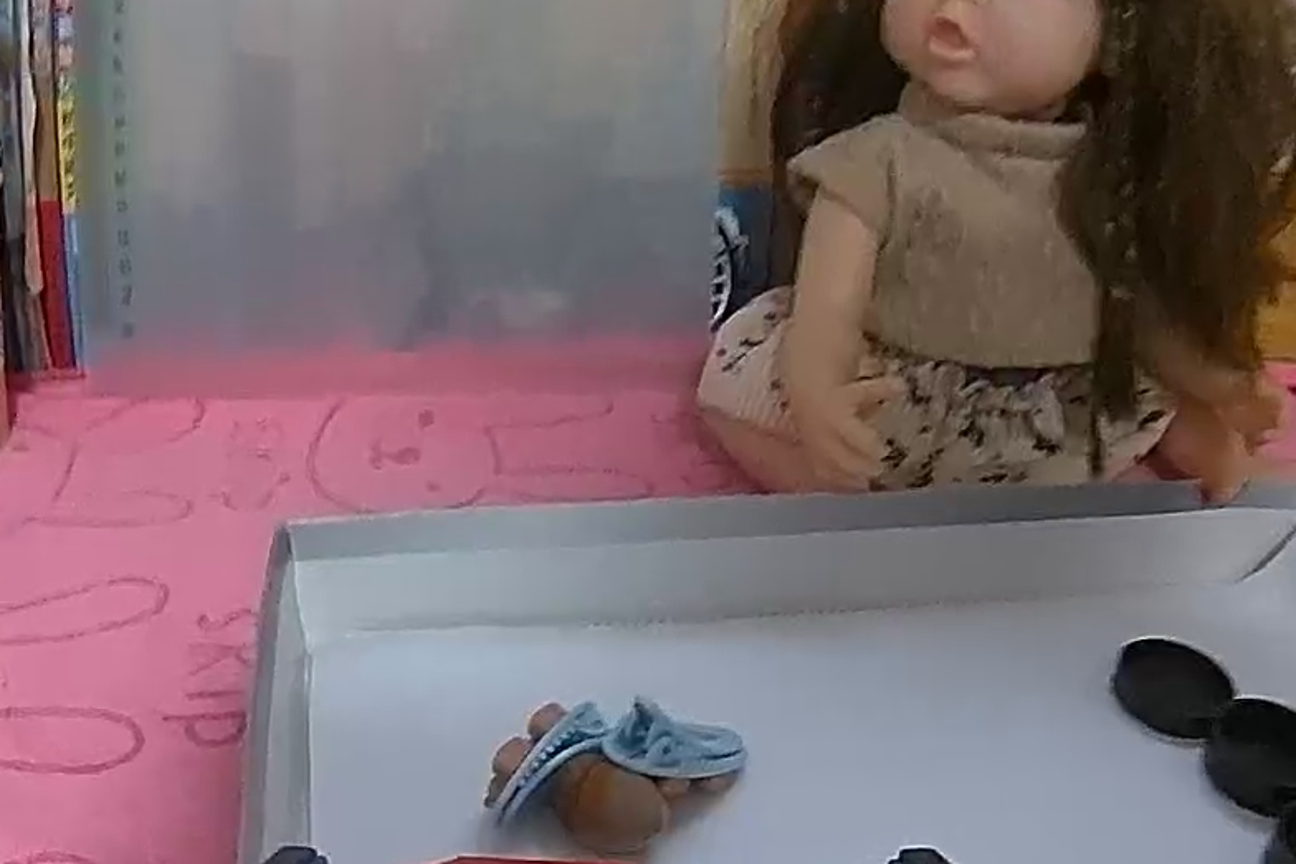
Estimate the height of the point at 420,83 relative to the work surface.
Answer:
approximately 4.0 in
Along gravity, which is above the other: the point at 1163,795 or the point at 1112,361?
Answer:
the point at 1112,361
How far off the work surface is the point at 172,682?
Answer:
approximately 0.0 in
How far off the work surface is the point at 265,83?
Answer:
approximately 4.1 in
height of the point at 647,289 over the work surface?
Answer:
approximately 1.2 in
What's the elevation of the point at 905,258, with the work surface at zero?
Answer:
approximately 2.8 in
